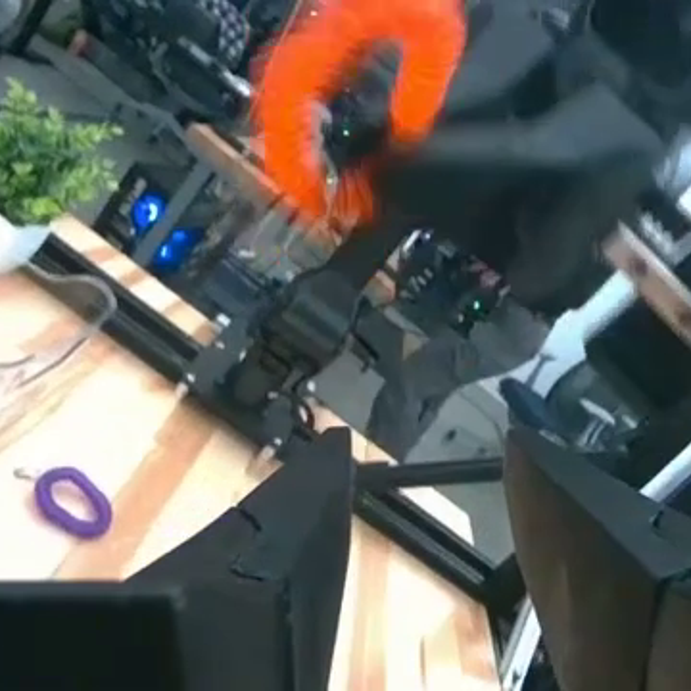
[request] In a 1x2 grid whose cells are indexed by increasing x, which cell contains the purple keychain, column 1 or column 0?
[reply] Column 0.
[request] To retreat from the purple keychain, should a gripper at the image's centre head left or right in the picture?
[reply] Right.
